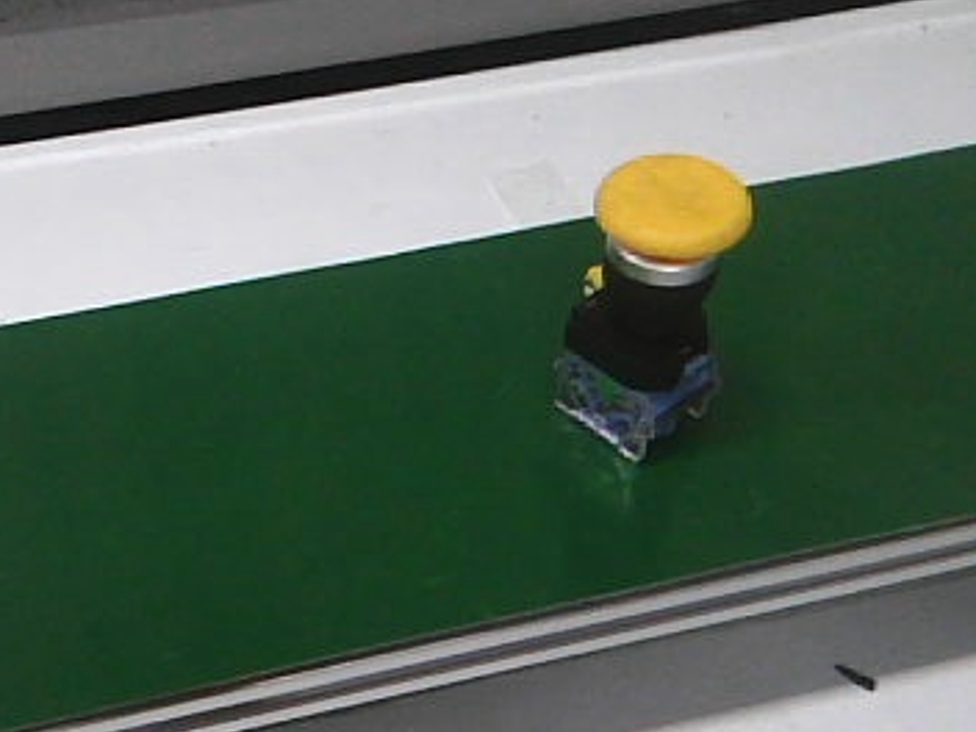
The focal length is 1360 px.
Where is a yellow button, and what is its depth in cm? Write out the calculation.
Pixel: (675, 206)
Endpoints: (597, 207), (750, 207)
Span in the image = 750 - 597 = 153 px
True span ~ 3.5 cm
Depth = focal length * true span / span in the image = 1360 * 3.5 / 153 = 31.1 cm
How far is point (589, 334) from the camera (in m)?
0.362
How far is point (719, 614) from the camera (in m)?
0.363
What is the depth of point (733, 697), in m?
0.412
